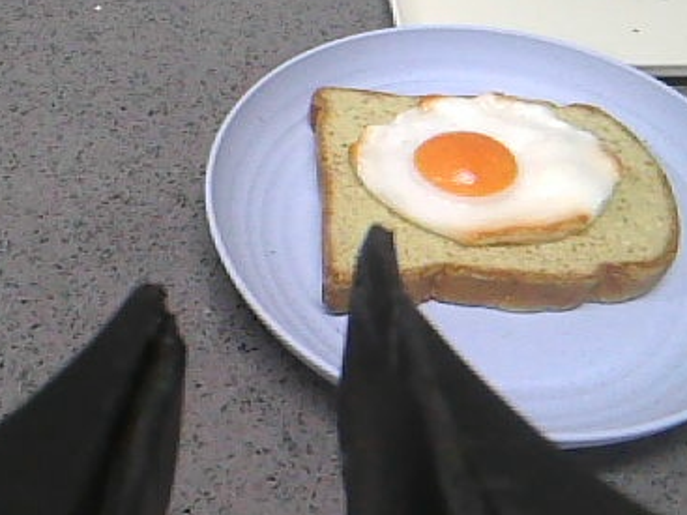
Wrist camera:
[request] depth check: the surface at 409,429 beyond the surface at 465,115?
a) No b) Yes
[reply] a
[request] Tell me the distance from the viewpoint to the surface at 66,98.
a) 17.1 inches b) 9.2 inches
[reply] a
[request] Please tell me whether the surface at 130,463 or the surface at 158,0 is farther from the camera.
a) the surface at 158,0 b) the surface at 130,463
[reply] a
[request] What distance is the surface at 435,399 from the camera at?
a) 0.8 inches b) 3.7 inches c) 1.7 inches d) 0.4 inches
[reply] b
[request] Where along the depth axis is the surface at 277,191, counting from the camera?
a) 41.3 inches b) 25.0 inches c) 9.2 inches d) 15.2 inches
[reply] d
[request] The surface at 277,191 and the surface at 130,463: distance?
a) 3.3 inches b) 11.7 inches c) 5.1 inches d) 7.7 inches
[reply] b
